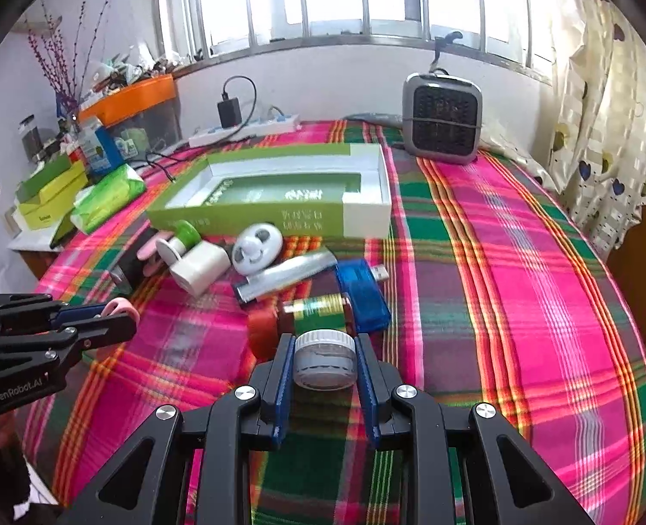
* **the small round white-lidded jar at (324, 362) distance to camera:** 99 millimetres
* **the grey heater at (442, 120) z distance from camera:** 303 millimetres
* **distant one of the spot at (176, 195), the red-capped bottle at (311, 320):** the spot at (176, 195)
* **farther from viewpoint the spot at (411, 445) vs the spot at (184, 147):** the spot at (184, 147)
